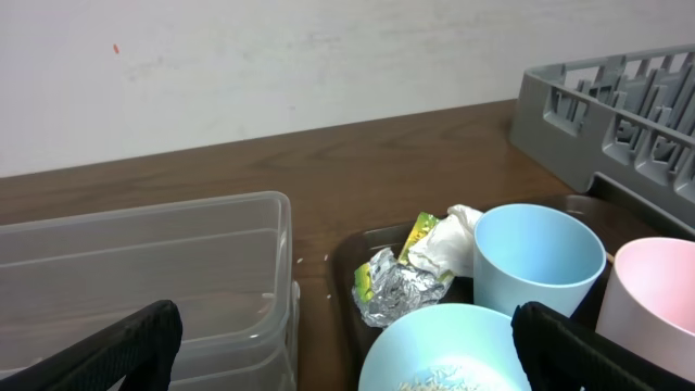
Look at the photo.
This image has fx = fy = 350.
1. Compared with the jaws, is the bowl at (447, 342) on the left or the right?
right
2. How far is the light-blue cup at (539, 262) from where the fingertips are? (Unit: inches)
8.4 in
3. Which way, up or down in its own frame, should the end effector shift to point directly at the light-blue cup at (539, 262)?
down
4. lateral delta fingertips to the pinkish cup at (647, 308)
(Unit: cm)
15.0 cm right
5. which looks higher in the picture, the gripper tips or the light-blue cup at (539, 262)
the light-blue cup at (539, 262)
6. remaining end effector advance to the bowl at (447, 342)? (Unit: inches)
3.6 in
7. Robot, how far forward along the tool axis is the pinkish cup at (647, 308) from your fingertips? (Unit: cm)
6.2 cm
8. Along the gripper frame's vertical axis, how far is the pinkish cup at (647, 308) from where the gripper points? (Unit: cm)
5.6 cm down
